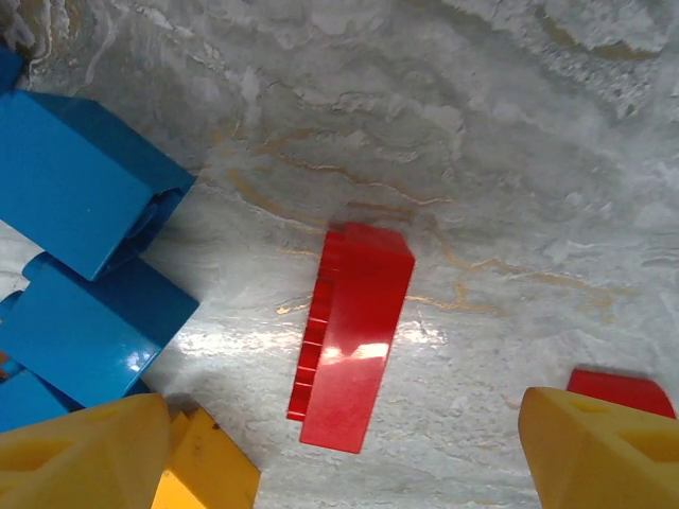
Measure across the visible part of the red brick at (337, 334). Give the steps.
Physical span ~ 2.5 cm
Edges: (306, 327), (390, 346)
Span in the image = sqrt((390 - 306)**2 + (346 - 327)**2) = 86 px
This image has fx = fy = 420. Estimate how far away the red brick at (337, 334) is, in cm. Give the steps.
Distance from the camera = focal length * physical span / span in the image = 420 * 2.5 / 86 = 12.2 cm
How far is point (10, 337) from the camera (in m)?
0.115
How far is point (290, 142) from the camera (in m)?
0.130
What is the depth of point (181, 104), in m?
0.127
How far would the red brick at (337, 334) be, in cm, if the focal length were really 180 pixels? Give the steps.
Distance from the camera = focal length * physical span / span in the image = 180 * 2.5 / 86 = 5.2 cm
